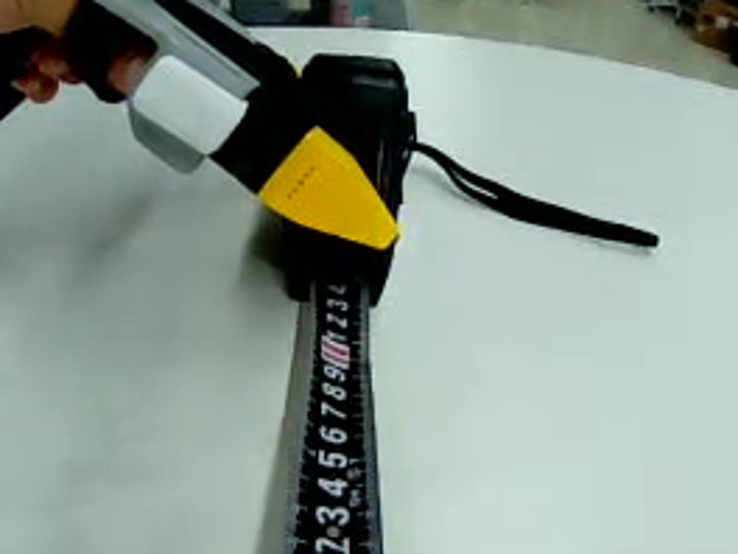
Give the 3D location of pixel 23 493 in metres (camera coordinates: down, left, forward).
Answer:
(0.070, 0.112, 0.159)

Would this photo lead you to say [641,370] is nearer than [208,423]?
No

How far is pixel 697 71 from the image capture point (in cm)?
312.2

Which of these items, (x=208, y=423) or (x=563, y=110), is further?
(x=563, y=110)

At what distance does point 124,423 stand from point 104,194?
156 millimetres

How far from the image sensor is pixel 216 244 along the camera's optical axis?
0.265 meters

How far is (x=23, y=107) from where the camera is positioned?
386 millimetres

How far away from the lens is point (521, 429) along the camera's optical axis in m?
0.198

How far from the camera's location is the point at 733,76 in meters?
3.202

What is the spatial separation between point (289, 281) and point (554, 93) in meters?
0.317

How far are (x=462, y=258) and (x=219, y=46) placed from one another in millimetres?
144

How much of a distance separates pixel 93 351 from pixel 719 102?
0.594m

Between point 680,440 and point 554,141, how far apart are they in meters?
0.238

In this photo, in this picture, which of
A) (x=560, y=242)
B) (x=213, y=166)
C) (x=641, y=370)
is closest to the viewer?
(x=641, y=370)

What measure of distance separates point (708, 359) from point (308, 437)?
185 millimetres

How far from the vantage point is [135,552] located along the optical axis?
150 millimetres

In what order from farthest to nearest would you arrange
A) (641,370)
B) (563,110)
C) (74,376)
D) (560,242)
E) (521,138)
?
(563,110), (521,138), (560,242), (641,370), (74,376)

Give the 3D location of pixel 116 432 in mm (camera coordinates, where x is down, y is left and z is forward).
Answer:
(53, 86, 183)

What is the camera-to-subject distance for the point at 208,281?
0.807 ft

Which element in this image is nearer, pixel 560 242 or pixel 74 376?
pixel 74 376

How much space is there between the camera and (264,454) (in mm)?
183

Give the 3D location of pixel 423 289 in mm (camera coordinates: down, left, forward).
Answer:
(5, -23, 251)

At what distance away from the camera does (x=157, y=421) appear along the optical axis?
0.188m
